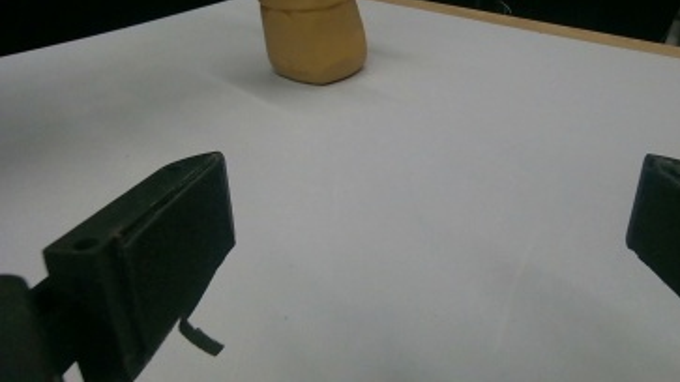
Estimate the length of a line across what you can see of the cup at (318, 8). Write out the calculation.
Physical size ≈ 7.4 cm
Edges: (260, 12), (356, 7)
Apparent size = √((356 - 260)² + (12 - 7)²) = 96 px
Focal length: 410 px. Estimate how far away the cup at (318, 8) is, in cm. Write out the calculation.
Depth = focal length × physical size / apparent size = 410 × 7.4 / 96 = 31.6 cm
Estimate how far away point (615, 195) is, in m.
0.208
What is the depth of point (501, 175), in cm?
22.6
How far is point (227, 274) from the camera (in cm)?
17.6
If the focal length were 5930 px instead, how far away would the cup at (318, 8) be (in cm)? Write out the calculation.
Depth = focal length × physical size / apparent size = 5930 × 7.4 / 96 = 457.1 cm
